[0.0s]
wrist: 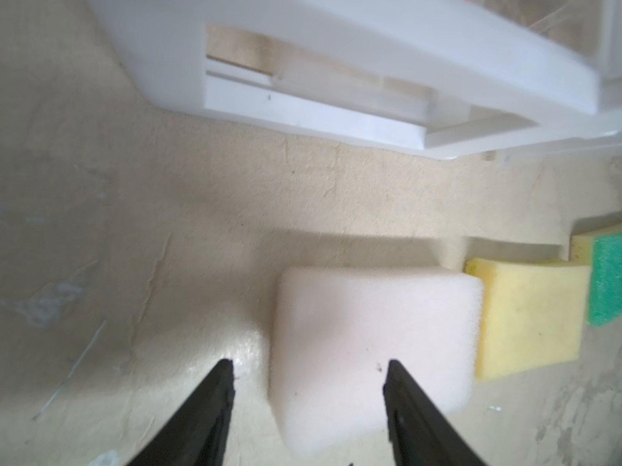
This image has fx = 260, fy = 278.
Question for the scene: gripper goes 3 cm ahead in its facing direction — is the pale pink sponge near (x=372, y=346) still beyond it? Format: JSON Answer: {"answer": false}
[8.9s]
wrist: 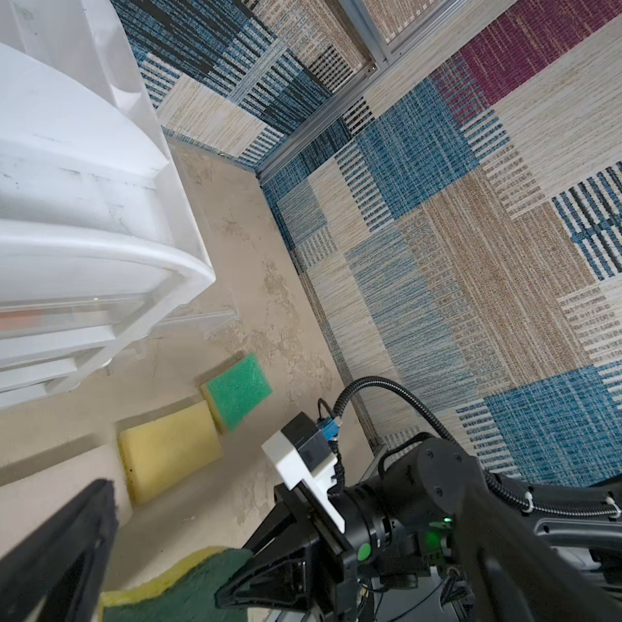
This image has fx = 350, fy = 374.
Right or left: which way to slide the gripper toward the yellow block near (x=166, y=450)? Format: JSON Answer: {"answer": "left"}
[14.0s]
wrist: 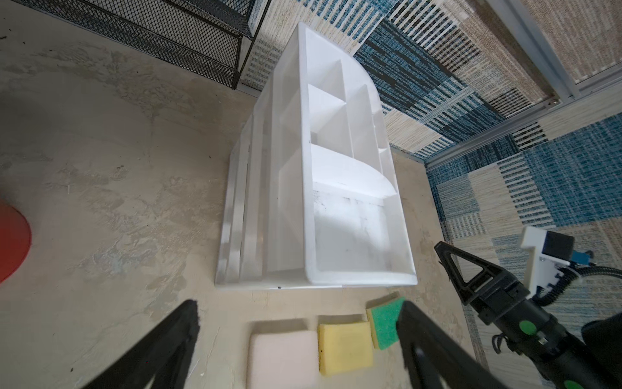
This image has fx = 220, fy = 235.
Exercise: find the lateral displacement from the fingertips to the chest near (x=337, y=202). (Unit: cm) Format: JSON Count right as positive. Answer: {"right_cm": 3.9}
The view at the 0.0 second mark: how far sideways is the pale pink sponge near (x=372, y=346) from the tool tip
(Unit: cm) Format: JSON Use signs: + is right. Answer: {"right_cm": 2.6}
